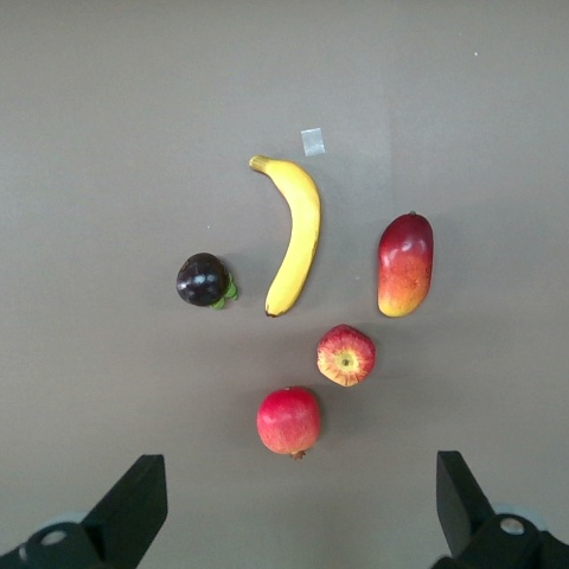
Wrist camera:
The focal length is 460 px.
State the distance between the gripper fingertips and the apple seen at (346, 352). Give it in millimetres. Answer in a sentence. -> The gap between the jaw tips and the apple seen at (346, 352) is about 363 millimetres.
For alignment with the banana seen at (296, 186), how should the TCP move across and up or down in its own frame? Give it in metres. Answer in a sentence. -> Aligning the claw with the banana seen at (296, 186) in the end effector's frame takes 0.032 metres left and 0.147 metres up.
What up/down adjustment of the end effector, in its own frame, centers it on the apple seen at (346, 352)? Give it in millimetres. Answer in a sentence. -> The gripper's vertical error to the apple seen at (346, 352), expressed in its own frame, is 42 millimetres down.
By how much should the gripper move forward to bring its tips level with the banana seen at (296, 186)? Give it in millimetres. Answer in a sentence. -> Projected onto the approach axis, the distance from the fingertips to the banana seen at (296, 186) comes to 375 millimetres.
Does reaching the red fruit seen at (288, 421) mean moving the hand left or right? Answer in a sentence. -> Relative to the gripper, the red fruit seen at (288, 421) is on the left.
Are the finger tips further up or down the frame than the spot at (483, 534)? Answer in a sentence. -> The finger tips are further up in the frame.
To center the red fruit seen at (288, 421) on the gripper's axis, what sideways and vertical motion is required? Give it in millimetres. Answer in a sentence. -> The alignment correction needed for the red fruit seen at (288, 421) in gripper coordinates is 42 millimetres left and 124 millimetres down.
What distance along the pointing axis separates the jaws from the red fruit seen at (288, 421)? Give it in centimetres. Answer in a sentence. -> Depth-wise, along the approach, the red fruit seen at (288, 421) lies in front of the fingers by 36.2 centimetres.
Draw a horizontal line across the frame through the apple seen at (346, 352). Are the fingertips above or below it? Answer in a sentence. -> The fingertips appear below the apple seen at (346, 352) in the frame.
